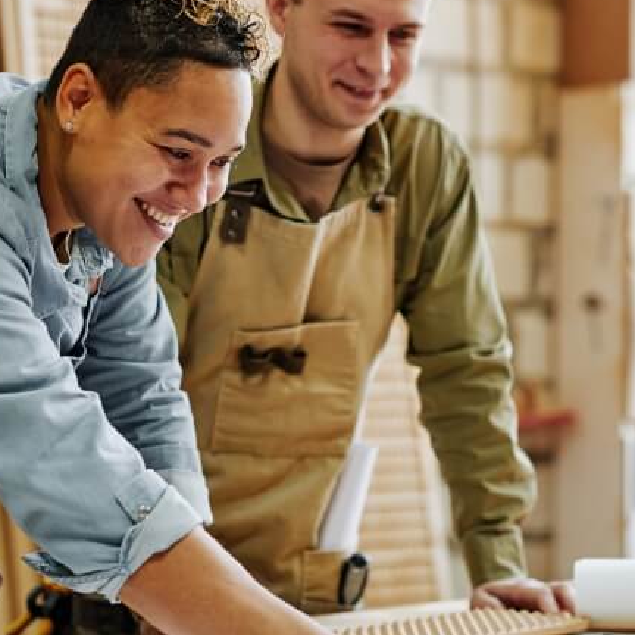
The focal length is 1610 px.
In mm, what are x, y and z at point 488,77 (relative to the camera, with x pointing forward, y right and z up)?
(4631, 491, 688)

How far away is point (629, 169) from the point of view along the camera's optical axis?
4.92 m

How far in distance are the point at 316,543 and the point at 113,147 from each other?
0.86 meters

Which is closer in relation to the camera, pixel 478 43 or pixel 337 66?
pixel 337 66

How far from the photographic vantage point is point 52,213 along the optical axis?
1379 millimetres

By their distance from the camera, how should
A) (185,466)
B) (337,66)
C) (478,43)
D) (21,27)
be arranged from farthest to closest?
1. (478,43)
2. (21,27)
3. (337,66)
4. (185,466)

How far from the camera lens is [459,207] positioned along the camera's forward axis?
2117 mm

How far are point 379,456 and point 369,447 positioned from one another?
1524 mm

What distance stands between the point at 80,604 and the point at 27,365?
79 cm

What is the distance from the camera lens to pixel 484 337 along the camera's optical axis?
2.13 meters

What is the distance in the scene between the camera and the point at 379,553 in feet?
11.4

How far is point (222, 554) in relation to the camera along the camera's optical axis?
1243mm

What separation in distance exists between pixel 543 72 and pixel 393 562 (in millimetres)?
1926

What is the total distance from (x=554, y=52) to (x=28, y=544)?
254 centimetres

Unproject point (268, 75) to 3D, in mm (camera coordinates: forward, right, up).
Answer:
(2087, -63, 311)

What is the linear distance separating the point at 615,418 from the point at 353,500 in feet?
9.04

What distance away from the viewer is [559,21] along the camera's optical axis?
15.9 ft

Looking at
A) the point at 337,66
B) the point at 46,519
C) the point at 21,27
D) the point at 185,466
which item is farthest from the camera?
the point at 21,27

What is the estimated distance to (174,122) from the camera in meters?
1.28

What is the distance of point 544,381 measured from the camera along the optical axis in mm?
4807

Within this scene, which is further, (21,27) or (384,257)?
(21,27)

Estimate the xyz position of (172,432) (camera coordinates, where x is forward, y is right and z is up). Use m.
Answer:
(1.59, -0.14, -0.11)

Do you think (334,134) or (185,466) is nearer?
(185,466)
